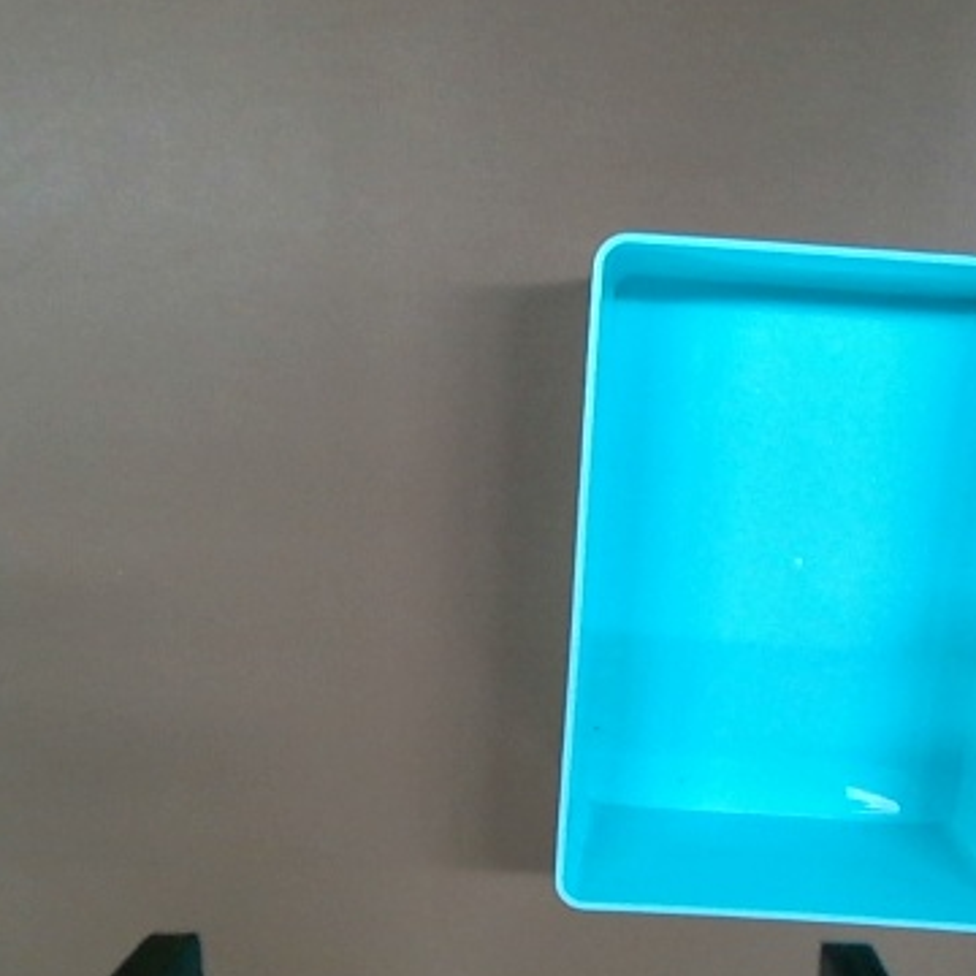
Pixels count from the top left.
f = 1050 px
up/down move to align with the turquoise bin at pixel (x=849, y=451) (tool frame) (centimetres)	8 up
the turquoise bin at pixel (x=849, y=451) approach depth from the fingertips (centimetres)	41
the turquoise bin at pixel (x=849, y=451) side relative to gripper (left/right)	right
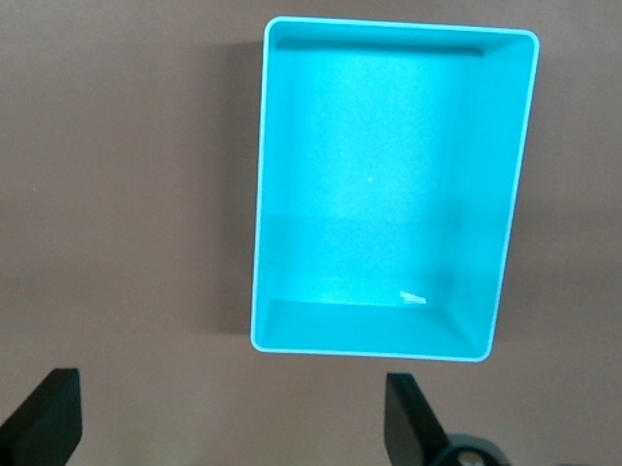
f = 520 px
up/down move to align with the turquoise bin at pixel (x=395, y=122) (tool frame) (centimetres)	9 up
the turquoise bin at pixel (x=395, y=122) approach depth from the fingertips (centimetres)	41
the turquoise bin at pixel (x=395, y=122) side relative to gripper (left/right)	right
